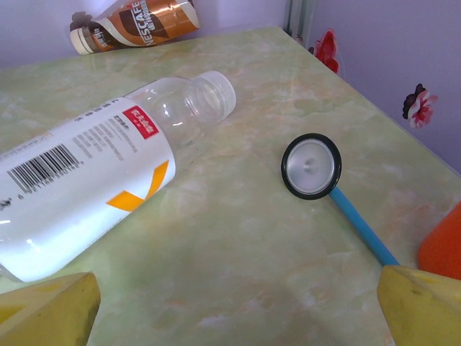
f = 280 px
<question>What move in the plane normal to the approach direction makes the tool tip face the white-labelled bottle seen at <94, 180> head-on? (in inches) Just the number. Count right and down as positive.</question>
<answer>(-3.0, -0.3)</answer>
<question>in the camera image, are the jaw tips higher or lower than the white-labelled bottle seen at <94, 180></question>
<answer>lower</answer>
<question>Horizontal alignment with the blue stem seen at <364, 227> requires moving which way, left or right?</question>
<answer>right</answer>
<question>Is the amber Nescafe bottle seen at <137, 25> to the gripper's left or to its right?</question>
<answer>left</answer>
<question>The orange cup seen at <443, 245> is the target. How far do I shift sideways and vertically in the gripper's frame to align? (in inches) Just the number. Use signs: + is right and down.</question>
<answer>(4.4, 1.0)</answer>
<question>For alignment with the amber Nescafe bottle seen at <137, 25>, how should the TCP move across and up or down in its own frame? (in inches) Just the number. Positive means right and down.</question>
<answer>(-4.7, -3.7)</answer>
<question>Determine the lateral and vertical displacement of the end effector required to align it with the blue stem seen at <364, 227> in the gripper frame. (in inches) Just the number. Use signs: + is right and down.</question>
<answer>(3.2, 1.2)</answer>
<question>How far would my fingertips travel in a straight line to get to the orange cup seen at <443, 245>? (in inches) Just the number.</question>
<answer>4.9</answer>
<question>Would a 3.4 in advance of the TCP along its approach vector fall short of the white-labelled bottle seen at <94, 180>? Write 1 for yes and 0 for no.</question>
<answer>0</answer>
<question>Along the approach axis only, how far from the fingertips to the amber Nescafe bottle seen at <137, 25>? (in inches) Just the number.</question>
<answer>12.4</answer>
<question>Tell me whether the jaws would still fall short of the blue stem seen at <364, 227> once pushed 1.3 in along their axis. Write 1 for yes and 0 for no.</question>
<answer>1</answer>
